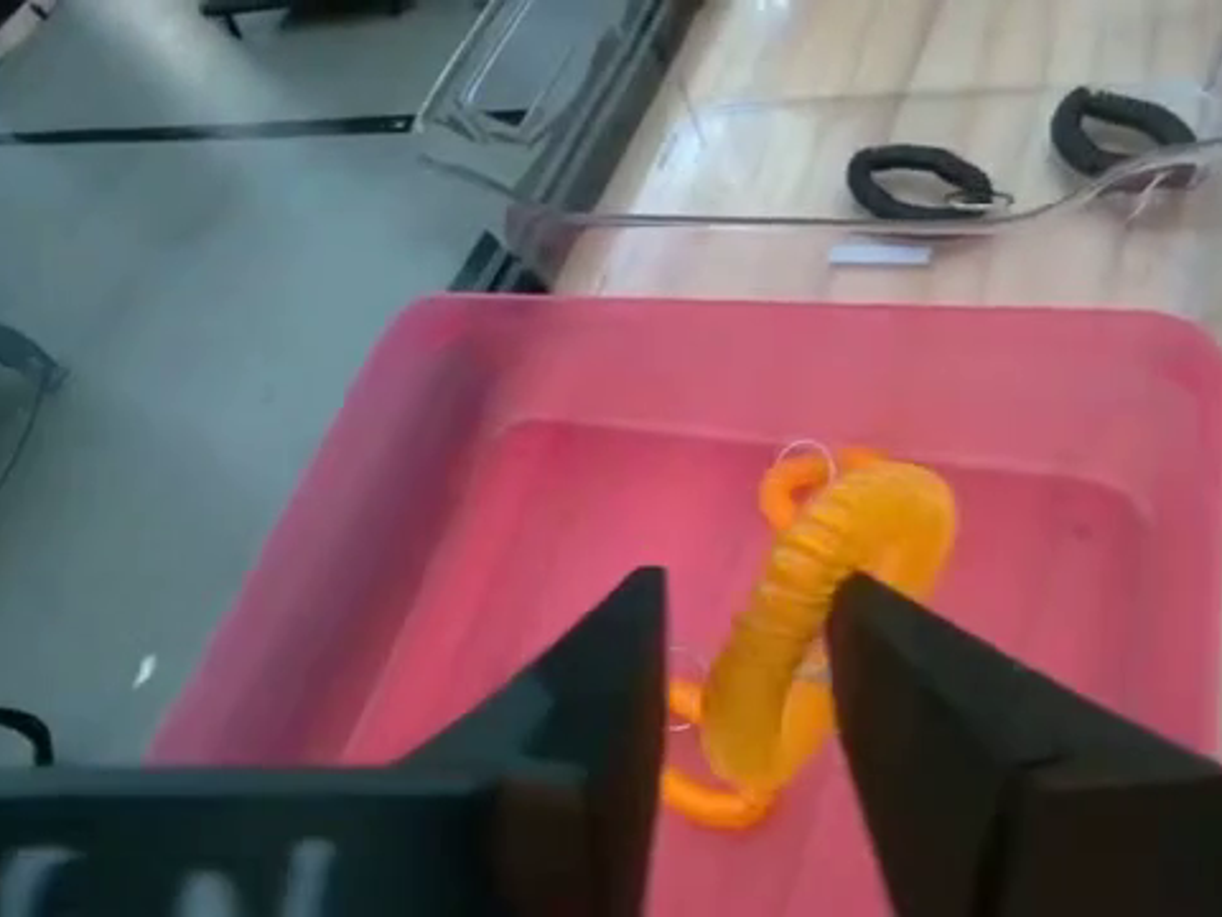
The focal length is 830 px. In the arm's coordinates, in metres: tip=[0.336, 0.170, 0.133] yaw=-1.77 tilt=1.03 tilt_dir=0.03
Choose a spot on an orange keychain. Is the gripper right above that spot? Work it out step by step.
Orange keychain: pixel (803, 612)
Where the gripper would land: (765, 629)
Error right in the image ~ 0.006 m
Error up in the image ~ 0.001 m
Image right, in the arm's axes = (cos(yaw), sin(yaw)) = (cos(-1.77), sin(-1.77)) = (-0.198, -0.980)
Image up, in the arm's axes = (-sin(yaw), cos(yaw)) = (0.980, -0.198)
Move = error right * image right + error up * image up = 0.006 * (-0.198, -0.980) + 0.001 * (0.980, -0.198) = (0.000, -0.006) m
New position = tip + move = (0.336, 0.170) + (0.000, -0.006) = (0.336, 0.164) m
Length of the move = sqrt(0.000**2 + (-0.006)**2) = 0.006 m
Lined up (within 0.02 m)? 0.006 < 0.02, so yes
